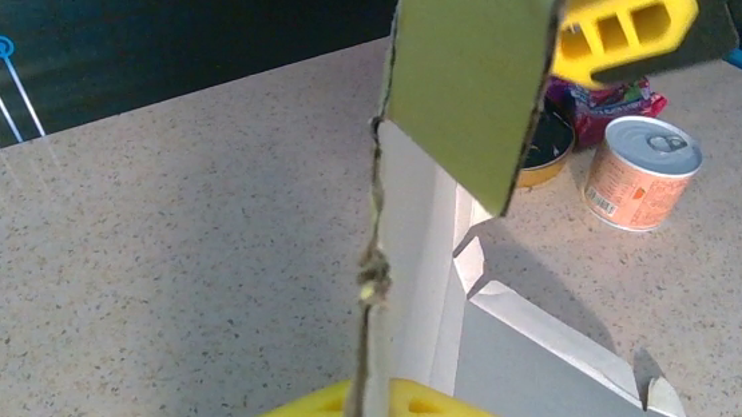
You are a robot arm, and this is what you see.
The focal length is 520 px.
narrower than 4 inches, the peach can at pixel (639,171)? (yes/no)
yes
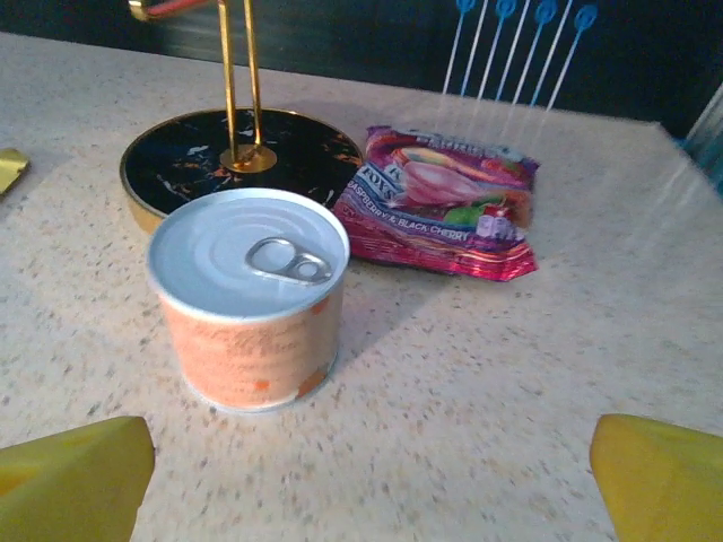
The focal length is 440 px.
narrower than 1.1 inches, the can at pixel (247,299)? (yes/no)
no
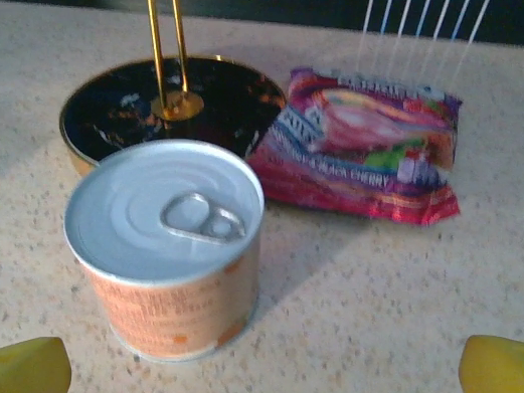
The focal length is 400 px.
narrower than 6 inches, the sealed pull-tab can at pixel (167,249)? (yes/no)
yes
